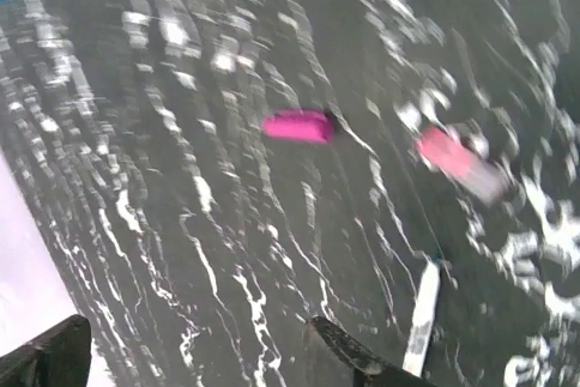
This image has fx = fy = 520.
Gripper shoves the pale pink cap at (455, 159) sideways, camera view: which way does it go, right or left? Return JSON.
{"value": "right"}
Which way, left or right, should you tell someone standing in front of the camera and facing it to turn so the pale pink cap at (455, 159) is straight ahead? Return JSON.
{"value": "left"}
